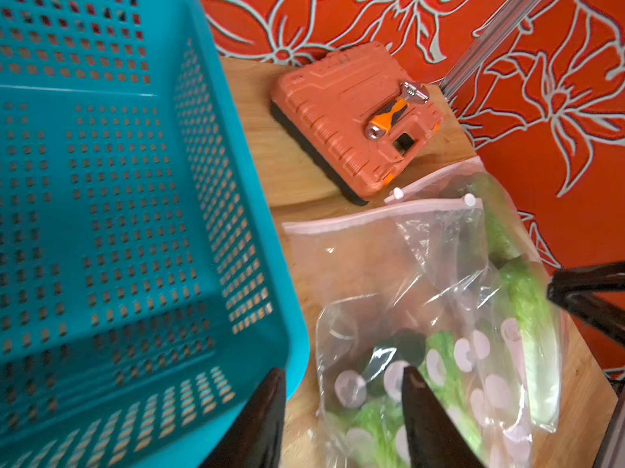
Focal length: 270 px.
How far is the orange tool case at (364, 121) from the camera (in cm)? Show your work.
Physical span ≈ 18.5 cm
Opposite edges: (312, 63), (405, 166)
Span in the image = √((405 − 312)² + (166 − 63)²) = 139 px
Distance from the camera = focal length × physical span ÷ span in the image = 270 × 18.5 ÷ 139 = 35.9 cm
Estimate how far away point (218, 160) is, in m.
0.228
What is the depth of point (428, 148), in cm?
52.8
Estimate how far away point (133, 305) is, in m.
0.222
